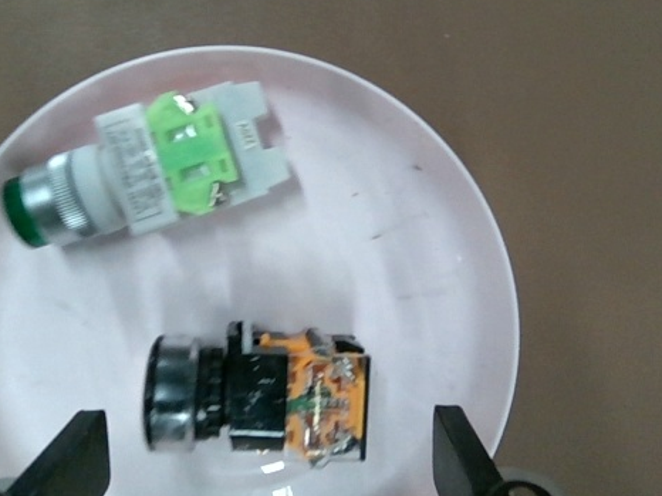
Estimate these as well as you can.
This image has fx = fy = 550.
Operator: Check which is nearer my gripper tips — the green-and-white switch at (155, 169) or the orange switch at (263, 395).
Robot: orange switch
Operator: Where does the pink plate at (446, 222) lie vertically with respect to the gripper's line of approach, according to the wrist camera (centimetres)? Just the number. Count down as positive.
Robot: -5.6
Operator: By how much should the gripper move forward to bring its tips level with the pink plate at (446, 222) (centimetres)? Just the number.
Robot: 2.9
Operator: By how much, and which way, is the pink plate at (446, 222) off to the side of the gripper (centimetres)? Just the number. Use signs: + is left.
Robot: -5.7
